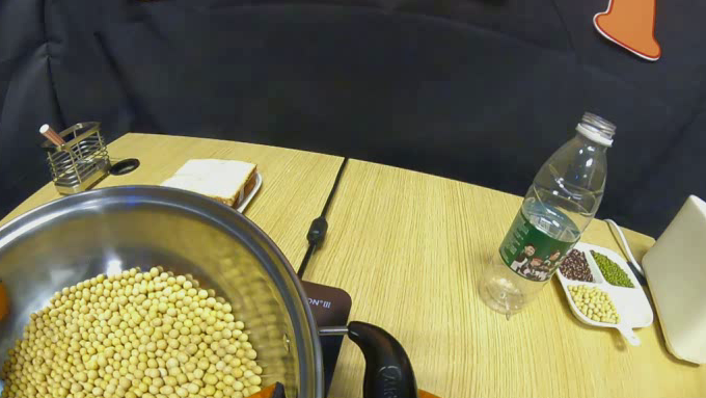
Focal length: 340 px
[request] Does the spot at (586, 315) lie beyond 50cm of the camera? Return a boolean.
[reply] false
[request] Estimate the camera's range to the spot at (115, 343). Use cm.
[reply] approx. 15.6cm
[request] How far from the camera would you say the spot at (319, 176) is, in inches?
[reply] approx. 18.9in
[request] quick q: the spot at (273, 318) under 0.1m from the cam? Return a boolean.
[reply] false
